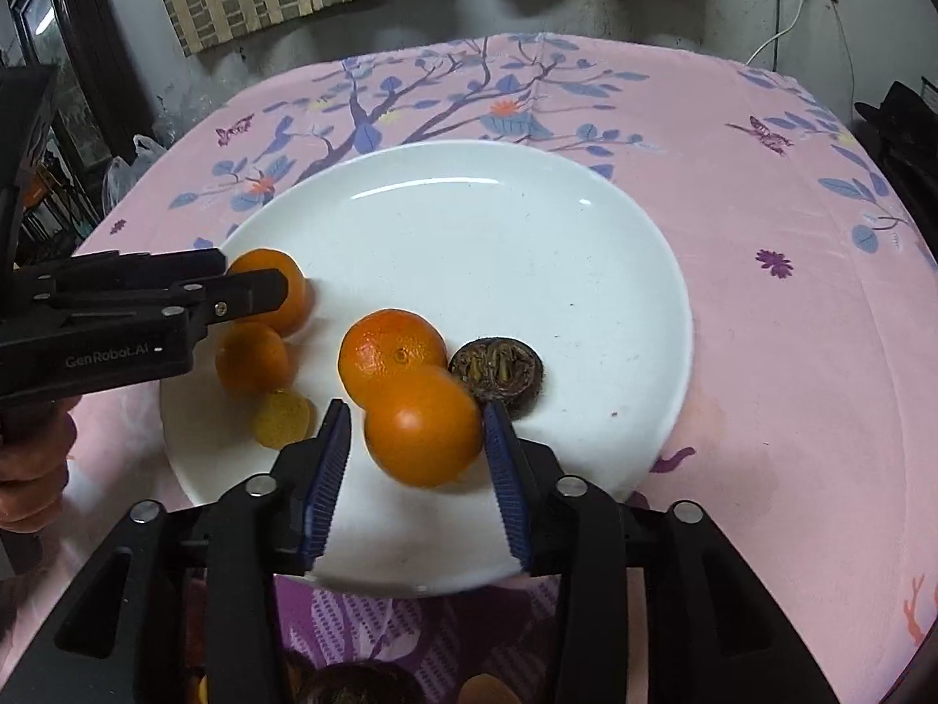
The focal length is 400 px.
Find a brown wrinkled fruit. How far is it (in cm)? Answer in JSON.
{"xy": [499, 369], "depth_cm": 14.7}
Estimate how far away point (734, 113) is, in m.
0.275
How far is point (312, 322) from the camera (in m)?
0.214
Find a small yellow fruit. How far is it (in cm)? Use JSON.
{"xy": [282, 418], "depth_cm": 15.9}
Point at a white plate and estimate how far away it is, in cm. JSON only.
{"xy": [481, 229], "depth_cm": 22.8}
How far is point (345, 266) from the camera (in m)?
0.236
